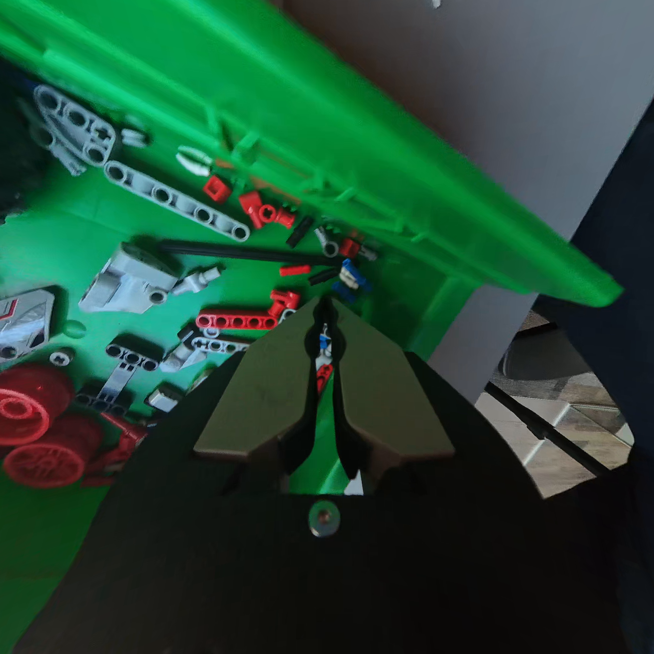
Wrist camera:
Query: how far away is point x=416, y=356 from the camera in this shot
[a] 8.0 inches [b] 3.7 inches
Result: b
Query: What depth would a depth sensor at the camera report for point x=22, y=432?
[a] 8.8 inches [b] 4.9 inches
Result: b
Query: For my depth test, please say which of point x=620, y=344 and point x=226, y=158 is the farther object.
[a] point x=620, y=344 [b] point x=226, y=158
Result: a
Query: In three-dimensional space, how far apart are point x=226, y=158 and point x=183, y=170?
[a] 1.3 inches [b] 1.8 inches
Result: b
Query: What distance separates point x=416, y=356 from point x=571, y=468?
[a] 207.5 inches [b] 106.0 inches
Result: b
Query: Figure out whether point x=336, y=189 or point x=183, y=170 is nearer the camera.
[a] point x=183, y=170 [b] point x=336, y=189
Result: b
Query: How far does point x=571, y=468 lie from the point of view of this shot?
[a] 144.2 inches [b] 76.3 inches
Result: b
